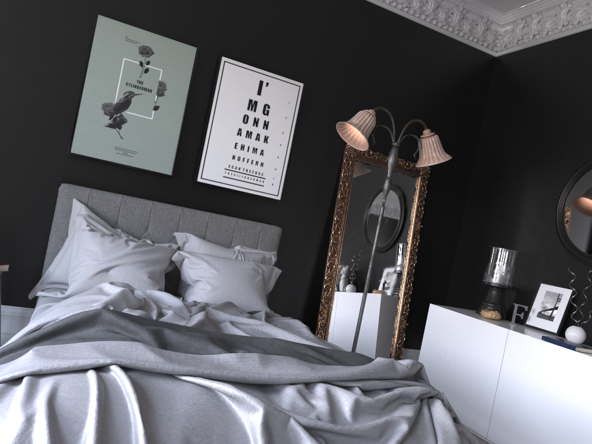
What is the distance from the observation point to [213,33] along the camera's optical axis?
4.23 m

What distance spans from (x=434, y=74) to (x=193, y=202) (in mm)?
2752

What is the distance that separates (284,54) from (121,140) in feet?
5.25

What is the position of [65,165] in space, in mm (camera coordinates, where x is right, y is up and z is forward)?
(-1738, 503, 3868)

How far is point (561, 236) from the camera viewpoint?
4.28m

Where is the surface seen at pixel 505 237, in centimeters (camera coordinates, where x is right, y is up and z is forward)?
(200, -5, 488)

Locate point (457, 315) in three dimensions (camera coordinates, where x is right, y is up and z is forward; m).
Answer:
(1.37, -0.71, 4.36)

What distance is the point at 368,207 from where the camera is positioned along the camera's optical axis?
4.89 m

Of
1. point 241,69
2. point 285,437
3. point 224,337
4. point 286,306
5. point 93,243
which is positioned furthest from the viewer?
point 286,306

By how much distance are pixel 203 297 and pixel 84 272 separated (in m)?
0.79

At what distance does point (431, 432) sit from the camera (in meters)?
2.04

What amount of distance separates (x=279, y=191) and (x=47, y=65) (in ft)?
6.69

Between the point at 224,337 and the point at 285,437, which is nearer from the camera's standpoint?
the point at 285,437

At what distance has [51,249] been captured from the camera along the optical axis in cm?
374

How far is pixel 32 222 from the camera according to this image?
3.81 metres

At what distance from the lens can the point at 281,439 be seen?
1.78 metres

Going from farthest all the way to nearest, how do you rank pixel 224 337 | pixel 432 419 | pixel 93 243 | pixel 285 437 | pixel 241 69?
pixel 241 69
pixel 93 243
pixel 224 337
pixel 432 419
pixel 285 437

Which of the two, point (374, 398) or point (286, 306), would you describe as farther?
point (286, 306)

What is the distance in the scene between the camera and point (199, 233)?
415 cm

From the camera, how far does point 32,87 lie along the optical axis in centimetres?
373

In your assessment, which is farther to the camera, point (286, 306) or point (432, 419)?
point (286, 306)

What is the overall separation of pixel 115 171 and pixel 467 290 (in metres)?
3.54

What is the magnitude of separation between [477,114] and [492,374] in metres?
2.79
